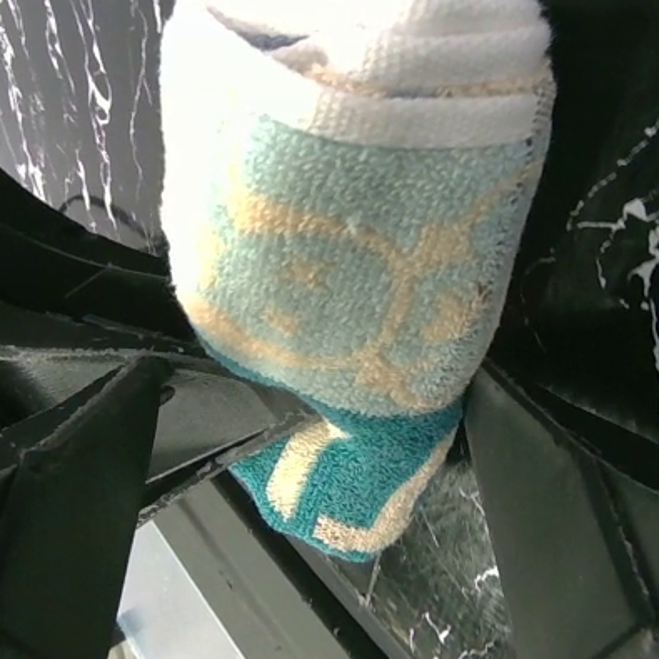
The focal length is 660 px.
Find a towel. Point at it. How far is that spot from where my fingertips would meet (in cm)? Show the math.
Where the fingertips would meet: at (307, 366), depth ≈ 14.9 cm
Towel: at (359, 94), depth ≈ 9.1 cm
Ahead = object depth - fingertip depth = 9.1 - 14.9 = -5.8 cm
Right of the fingertips ≈ 0.8 cm
Down from the fingertips ≈ -4.5 cm
Total distance = √(ahead² + right² + down²) = √((-5.8)² + 0.8² + (-4.5)²) = 7.4 cm
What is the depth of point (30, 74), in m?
0.367
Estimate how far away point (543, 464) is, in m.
0.097
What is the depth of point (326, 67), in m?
0.093
